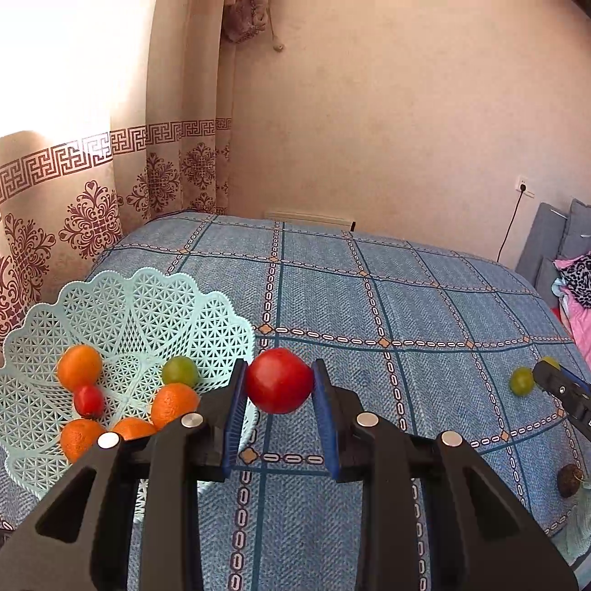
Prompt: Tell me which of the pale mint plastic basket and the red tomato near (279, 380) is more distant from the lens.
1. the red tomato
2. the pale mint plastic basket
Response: 2.

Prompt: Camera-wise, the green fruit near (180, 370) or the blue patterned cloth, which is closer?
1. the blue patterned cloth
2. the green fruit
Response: 2.

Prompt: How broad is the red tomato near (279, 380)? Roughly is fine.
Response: 3 centimeters

